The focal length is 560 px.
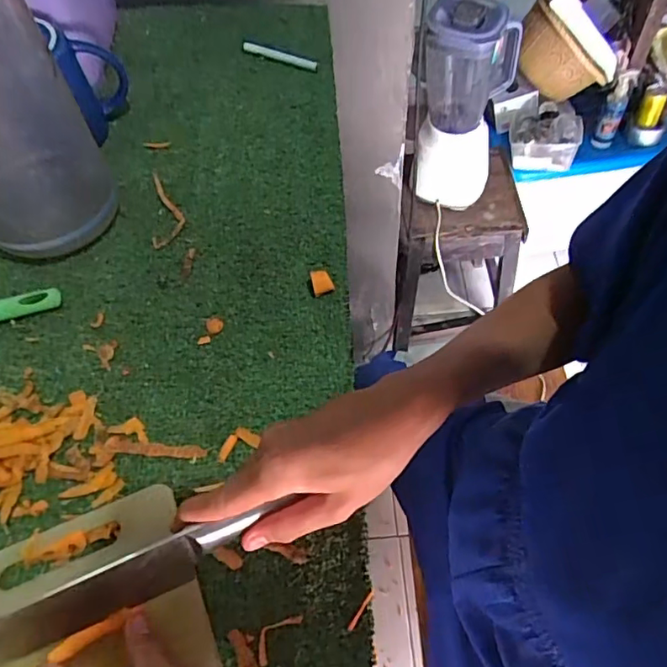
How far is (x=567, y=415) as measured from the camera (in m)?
0.383

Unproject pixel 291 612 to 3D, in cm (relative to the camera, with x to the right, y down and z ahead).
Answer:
(-2.5, 16.8, 33.0)

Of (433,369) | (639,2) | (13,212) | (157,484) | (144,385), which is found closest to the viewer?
(433,369)

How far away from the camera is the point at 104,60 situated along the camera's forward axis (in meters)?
0.563

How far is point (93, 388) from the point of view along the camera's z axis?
1.412 feet

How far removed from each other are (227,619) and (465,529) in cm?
27.0

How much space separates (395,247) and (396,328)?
12.08 inches

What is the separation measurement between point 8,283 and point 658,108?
1.494m

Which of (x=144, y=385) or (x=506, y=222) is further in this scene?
(x=506, y=222)

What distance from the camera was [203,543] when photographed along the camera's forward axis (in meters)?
0.317

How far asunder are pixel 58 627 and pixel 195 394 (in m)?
0.167

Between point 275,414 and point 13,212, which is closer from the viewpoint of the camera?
point 275,414

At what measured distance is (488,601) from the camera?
488 mm

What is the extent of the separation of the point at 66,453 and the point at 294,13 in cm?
58.2

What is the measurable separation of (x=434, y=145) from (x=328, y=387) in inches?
34.28

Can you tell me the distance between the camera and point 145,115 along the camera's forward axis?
1.963ft

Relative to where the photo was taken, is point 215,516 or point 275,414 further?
point 275,414

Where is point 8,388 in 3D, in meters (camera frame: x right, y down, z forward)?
(-0.243, 0.042, 0.434)

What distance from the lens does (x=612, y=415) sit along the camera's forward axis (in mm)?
371

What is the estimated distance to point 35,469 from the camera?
15.35 inches

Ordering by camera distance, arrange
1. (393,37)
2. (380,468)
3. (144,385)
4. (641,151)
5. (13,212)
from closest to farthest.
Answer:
1. (380,468)
2. (144,385)
3. (13,212)
4. (393,37)
5. (641,151)

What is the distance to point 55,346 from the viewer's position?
1.494ft

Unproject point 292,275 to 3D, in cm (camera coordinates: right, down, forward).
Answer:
(-3.4, -4.8, 47.6)
